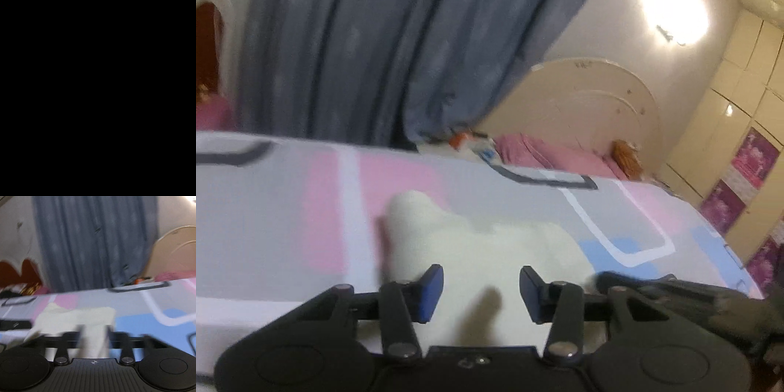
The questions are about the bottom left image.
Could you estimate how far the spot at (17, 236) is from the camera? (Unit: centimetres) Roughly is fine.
113 cm from the camera.
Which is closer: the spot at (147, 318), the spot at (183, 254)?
Looks like the spot at (147, 318).
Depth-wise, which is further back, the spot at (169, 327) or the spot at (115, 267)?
The spot at (115, 267).
